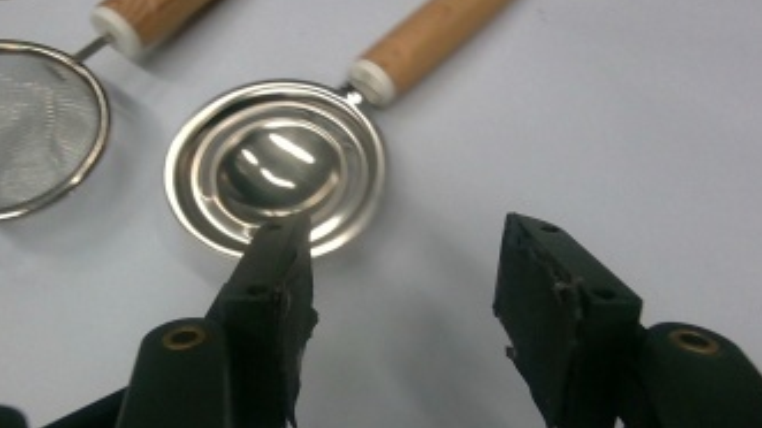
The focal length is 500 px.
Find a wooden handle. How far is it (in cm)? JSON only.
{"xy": [420, 42], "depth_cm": 18.4}
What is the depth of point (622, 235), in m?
0.174
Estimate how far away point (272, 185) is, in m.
0.168
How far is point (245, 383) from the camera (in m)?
0.076
